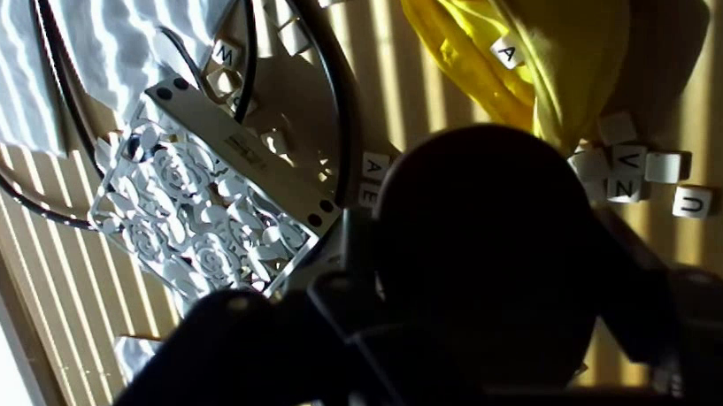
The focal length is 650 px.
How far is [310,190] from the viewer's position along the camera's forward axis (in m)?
0.468

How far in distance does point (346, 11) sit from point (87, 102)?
0.252 m

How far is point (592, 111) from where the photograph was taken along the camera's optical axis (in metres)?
0.370

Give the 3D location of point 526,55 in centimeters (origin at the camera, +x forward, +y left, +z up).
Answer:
(34.4, -8.8, 8.0)

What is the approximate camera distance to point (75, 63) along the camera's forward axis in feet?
1.684

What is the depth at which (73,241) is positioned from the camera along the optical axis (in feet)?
2.037

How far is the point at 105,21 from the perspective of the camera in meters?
0.488

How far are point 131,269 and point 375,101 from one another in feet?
1.006

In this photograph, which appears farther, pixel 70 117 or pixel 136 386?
pixel 70 117

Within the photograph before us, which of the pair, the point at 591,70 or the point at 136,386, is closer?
the point at 136,386

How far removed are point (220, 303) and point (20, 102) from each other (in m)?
0.525

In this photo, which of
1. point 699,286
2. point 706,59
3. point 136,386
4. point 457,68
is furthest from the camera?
point 457,68

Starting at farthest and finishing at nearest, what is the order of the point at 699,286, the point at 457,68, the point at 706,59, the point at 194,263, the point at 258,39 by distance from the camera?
the point at 194,263, the point at 258,39, the point at 457,68, the point at 706,59, the point at 699,286

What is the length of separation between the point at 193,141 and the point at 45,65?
184 millimetres

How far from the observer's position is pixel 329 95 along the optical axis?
449 mm

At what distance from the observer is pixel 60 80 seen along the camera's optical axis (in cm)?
52.9

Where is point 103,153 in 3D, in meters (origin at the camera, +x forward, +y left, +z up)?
(0.546, 0.217, 0.042)

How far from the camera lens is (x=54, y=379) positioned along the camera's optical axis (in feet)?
2.408

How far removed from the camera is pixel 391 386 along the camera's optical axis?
90mm

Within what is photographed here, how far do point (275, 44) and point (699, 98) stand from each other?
0.269 m

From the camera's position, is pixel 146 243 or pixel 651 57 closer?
pixel 651 57

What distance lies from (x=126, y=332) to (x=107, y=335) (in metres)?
0.027

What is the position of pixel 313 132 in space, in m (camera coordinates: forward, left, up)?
(0.467, 0.035, 0.052)
